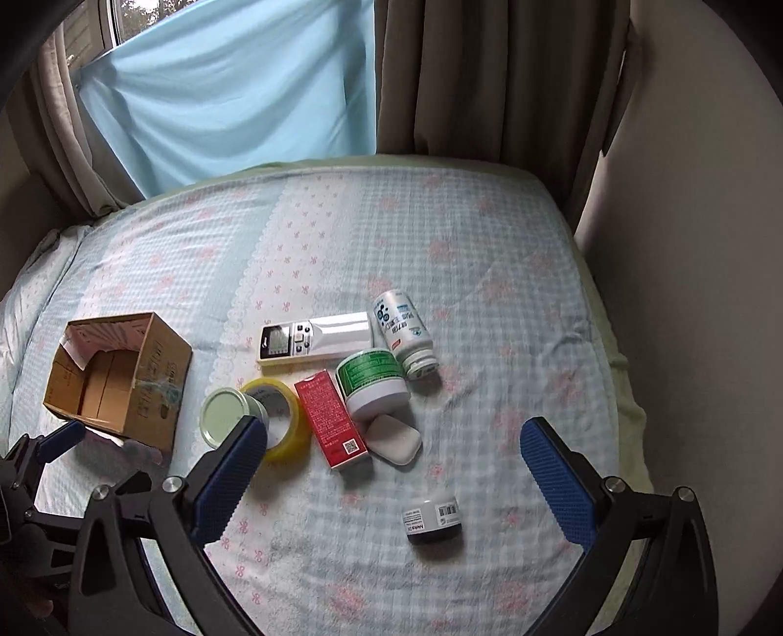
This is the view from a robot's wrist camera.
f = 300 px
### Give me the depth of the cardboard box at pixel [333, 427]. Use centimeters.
About 28.9 centimeters.

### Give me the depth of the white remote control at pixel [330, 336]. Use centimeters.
About 36.8 centimeters.

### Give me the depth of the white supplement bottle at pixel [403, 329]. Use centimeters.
About 33.1 centimeters.

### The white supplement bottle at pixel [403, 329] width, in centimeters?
Close to 4.6 centimeters.

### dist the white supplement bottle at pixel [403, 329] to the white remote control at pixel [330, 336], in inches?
Looks like 3.8 inches.

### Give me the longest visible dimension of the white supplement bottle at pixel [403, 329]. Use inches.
That's around 4.2 inches.

